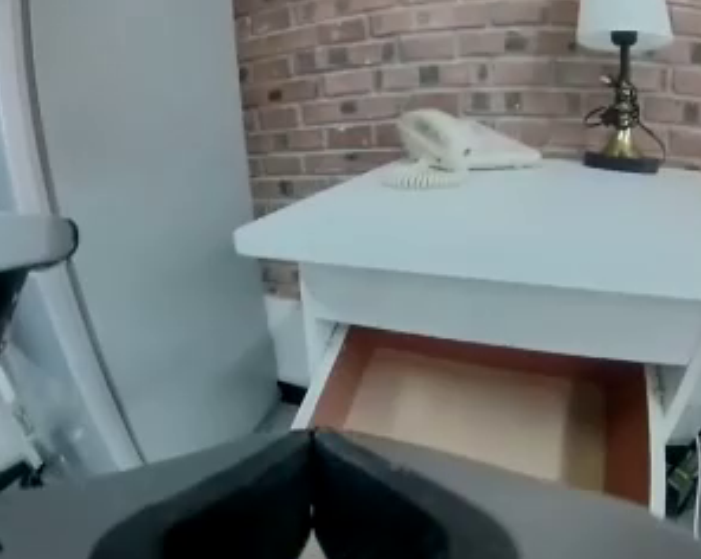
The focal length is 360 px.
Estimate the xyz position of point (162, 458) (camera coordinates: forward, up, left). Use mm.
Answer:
(623, -366, 370)

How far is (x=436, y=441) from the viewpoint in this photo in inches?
13.85

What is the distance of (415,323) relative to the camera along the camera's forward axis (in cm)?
27.1

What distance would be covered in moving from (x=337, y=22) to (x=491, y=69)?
33.8cm

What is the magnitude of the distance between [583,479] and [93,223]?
671mm

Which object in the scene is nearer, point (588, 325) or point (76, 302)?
point (588, 325)

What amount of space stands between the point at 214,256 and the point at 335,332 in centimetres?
48.2

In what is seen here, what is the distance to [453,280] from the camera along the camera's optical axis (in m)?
0.244

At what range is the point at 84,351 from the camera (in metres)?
0.452

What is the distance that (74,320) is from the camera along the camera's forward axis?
1.415 ft

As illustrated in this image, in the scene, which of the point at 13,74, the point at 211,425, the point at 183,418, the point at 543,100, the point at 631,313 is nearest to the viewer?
the point at 631,313

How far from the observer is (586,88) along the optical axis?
567 mm

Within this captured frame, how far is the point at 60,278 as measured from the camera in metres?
0.400

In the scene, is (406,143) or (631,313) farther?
(406,143)

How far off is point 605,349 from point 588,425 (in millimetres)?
166

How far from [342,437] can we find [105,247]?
52.3 centimetres

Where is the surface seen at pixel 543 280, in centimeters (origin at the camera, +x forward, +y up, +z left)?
(17.7, -0.1, -10.1)

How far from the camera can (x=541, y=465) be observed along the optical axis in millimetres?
314

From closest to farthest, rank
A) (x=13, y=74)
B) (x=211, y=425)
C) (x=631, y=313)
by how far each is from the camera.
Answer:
(x=631, y=313) < (x=13, y=74) < (x=211, y=425)

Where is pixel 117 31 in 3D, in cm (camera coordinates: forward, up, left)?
(40.6, 37.9, 35.1)

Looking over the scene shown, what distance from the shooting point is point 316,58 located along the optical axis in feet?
2.324

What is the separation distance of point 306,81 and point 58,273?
2.099ft

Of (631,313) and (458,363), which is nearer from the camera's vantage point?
(631,313)
